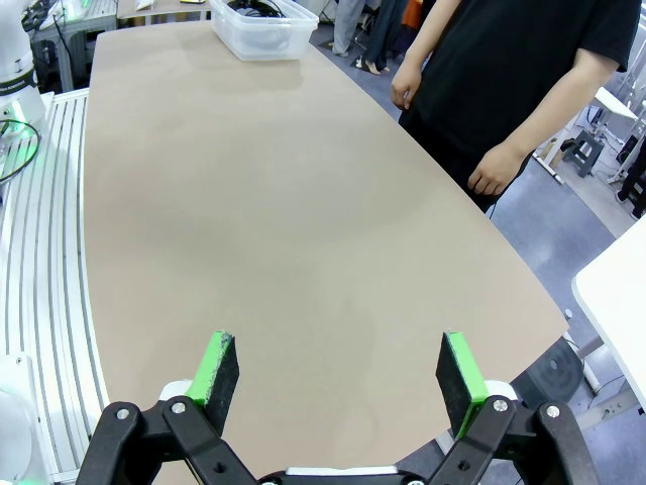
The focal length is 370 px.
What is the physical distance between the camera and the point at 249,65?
0.768m

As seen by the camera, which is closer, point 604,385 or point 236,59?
point 236,59

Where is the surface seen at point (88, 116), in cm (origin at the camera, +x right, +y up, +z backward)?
(-43.1, 24.4, -53.8)

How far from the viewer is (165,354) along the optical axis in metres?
0.331

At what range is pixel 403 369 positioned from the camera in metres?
0.381

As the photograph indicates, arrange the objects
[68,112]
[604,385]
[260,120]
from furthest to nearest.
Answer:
[604,385] → [68,112] → [260,120]

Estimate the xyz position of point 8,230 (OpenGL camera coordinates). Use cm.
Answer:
(-60.9, 3.8, -51.2)

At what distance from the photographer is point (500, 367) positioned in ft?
1.334

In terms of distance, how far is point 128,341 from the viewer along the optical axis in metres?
0.329

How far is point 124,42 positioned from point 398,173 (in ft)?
2.642

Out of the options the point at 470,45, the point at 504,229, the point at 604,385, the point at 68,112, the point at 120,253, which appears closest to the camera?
the point at 120,253

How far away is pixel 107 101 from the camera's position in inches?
22.77

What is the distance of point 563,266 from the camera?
6.623 feet

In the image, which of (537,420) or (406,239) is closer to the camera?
(537,420)

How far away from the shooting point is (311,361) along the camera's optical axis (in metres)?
0.365

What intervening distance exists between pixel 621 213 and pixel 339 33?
10.883 feet

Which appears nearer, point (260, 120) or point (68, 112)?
point (260, 120)

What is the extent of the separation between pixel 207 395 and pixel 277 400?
0.852 ft

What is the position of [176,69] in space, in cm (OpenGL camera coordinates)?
(-33.0, 40.3, -69.8)

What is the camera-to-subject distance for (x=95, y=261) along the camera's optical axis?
1.227 ft

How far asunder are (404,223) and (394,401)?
0.875 feet

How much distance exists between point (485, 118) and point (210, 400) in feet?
2.824

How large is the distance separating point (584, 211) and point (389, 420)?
3.152m
